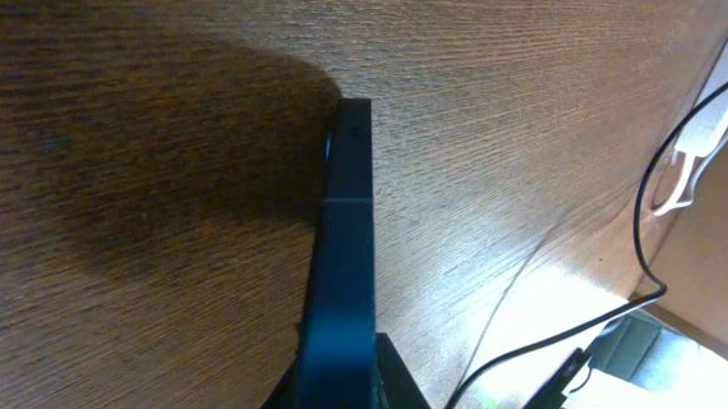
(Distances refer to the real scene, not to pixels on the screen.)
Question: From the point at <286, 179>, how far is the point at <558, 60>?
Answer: around 12.7 cm

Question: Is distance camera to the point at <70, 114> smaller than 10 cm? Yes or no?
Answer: yes

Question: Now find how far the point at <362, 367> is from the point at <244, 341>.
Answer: around 6.3 cm

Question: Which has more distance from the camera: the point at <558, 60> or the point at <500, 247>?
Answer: the point at <500, 247>

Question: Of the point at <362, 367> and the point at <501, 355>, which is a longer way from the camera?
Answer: the point at <501, 355>

